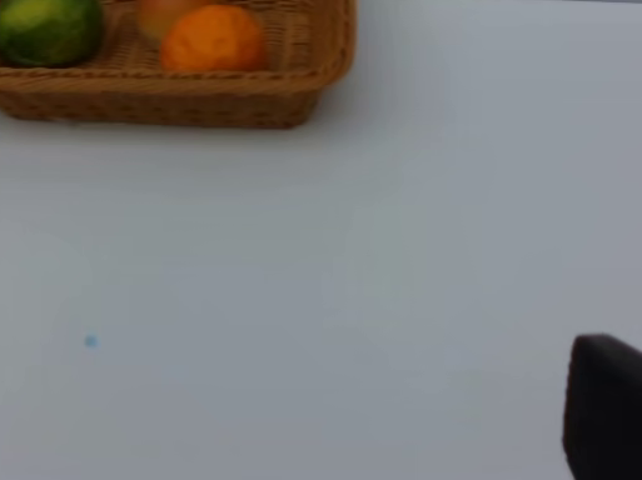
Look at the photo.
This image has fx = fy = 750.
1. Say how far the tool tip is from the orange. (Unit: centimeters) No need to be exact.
41
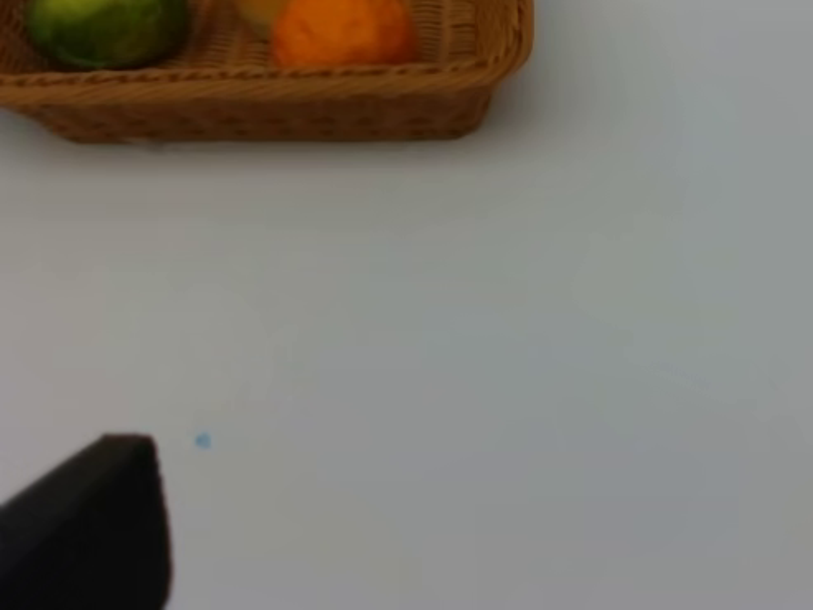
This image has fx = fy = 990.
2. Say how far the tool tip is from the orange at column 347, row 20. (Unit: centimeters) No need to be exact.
41
